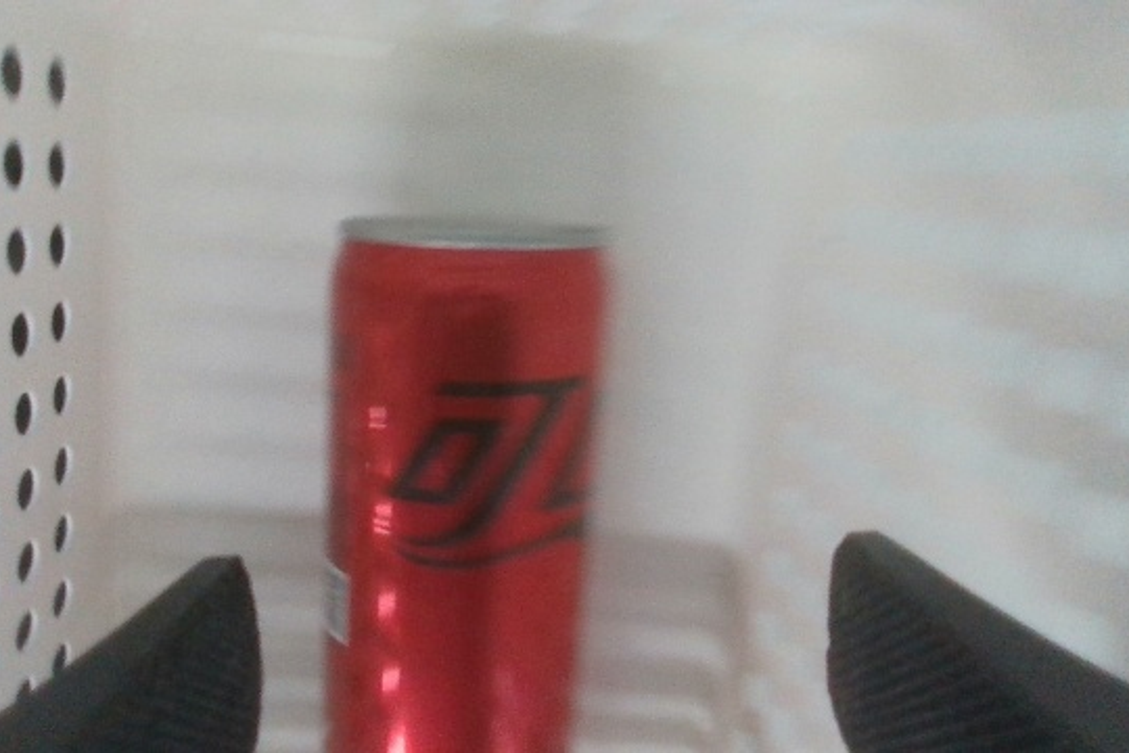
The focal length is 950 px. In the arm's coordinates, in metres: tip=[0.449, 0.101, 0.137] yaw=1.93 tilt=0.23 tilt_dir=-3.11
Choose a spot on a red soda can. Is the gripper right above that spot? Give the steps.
Red soda can: at (463, 503)
Spot straight below the gripper: (520, 491)
Offset right in the picture ≈ -0.011 m
Offset up in the picture ≈ -0.001 m
Picture right, in the arm's axes = (cos(yaw), sin(yaw)) = (cos(1.93), sin(1.93)) = (-0.352, 0.936)
Picture up, in the arm's axes = (-sin(yaw), cos(yaw)) = (-0.936, -0.352)
Move = offset right * picture right + offset up * picture up = -0.011 * (-0.352, 0.936) + (-0.001) * (-0.936, -0.352) = (0.005, -0.010) m
Goal = tip + move = (0.449, 0.101) + (0.005, -0.010) = (0.454, 0.091) m
Distance to move = sqrt(0.005^2 + (-0.010)^2) = 0.011 m
Lined up (within 0.02 m)? 0.011 < 0.02, so yes
